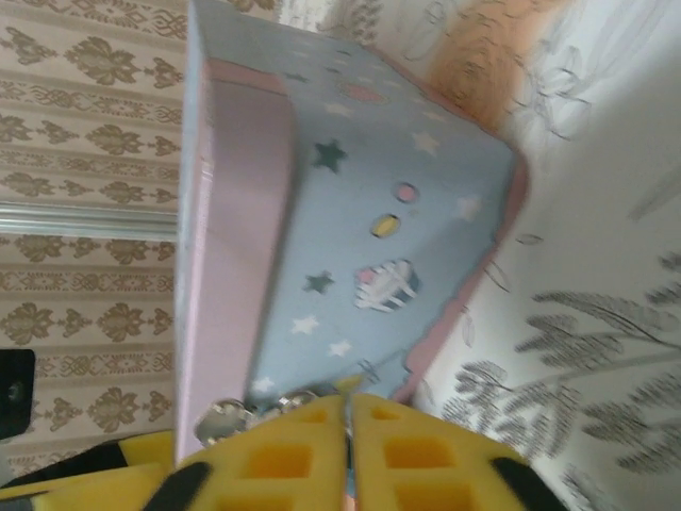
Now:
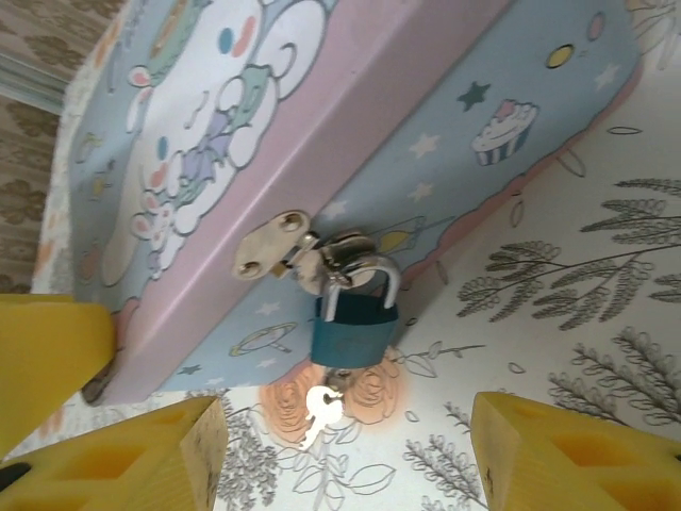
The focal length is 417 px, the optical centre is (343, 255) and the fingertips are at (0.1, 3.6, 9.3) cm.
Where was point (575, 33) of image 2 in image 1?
[385, 207]
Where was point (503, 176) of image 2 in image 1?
[429, 307]
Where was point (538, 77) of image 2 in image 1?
[377, 245]
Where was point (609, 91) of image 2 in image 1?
[487, 213]
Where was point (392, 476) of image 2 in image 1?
out of view
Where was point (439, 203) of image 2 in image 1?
[371, 348]
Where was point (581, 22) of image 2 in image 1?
[383, 200]
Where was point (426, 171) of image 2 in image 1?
[328, 336]
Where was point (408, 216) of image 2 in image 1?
[345, 365]
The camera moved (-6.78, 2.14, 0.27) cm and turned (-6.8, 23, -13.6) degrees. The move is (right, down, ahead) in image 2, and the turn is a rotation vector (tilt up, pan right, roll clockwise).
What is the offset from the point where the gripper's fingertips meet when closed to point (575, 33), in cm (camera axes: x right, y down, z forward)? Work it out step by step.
In image 1: (385, 207)
Lens distortion: small
Corrected for the turn = (385, 207) rotated by (6.8, -23, 13.6) degrees = (231, 144)
Parallax in x = 231 - 575 = -344 px
Pixels from centre = 231 - 343 = -112 px
Depth = (focal length × move right - pixels from centre × move ahead) / parallax = (417 × (-6.78) - (-112) × 0.27) / (-344) = (-2827.26 - (-30.24)) / (-344) = -2797.02 / (-344) = 8.1 cm
Right of the camera = (x - centre x) × depth / focal length = (575 - 343) × 8.1 / 417 = 4.5 cm
Down from the camera = (y - centre y) × depth / focal length = (33 - 255) × 8.1 / 417 = -4.3 cm
From the fingertips = (right, down, depth) - fingertips = (4.5, -4.3, 8.1) - (0.1, 3.6, 9.3) = (4.4, -7.9, -1.2) cm
Between the fingers? no
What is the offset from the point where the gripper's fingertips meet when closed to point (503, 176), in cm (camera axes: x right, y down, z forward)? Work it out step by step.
In image 1: (429, 307)
Lens distortion: small
Corrected for the turn = (429, 307) rotated by (6.8, -23, 13.6) degrees = (252, 256)
Parallax in x = 252 - 503 = -251 px
Pixels from centre = 252 - 343 = -91 px
Depth = (focal length × move right - pixels from centre × move ahead) / parallax = (417 × (-6.78) - (-91) × 0.27) / (-251) = (-2827.26 - (-24.57)) / (-251) = -2802.69 / (-251) = 11.2 cm
Right of the camera = (x - centre x) × depth / focal length = (503 - 343) × 11.2 / 417 = 4.3 cm
Down from the camera = (y - centre y) × depth / focal length = (176 - 255) × 11.2 / 417 = -2.1 cm
From the fingertips = (right, down, depth) - fingertips = (4.3, -2.1, 11.2) - (0.1, 3.6, 9.3) = (4.2, -5.7, 1.9) cm
Between the fingers? no
